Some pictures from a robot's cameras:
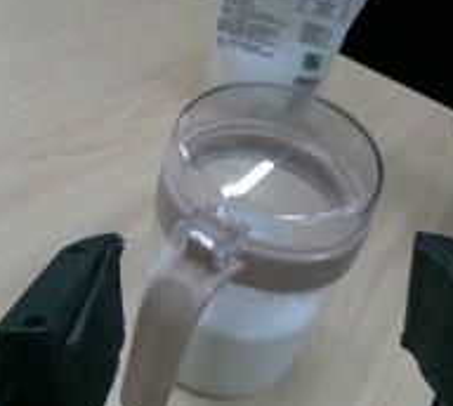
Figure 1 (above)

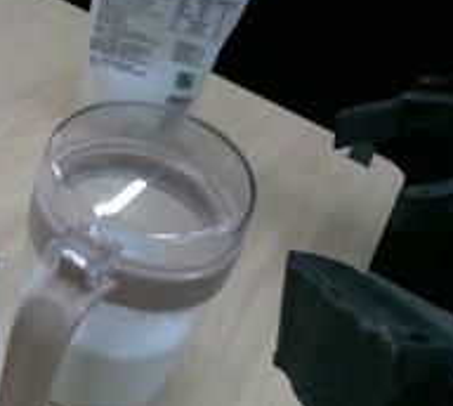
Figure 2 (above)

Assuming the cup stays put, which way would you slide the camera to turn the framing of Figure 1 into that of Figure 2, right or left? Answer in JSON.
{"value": "right"}

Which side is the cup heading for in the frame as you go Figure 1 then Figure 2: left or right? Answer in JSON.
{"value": "left"}

